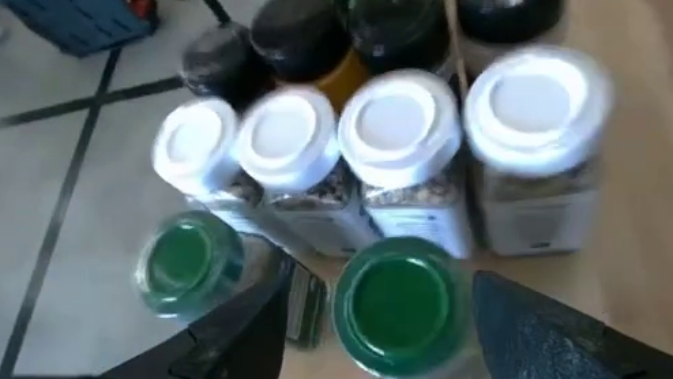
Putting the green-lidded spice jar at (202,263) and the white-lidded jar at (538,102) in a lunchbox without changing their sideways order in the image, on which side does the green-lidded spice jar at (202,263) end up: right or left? left
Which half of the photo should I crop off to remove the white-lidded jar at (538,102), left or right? right
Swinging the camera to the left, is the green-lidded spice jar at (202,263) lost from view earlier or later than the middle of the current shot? later
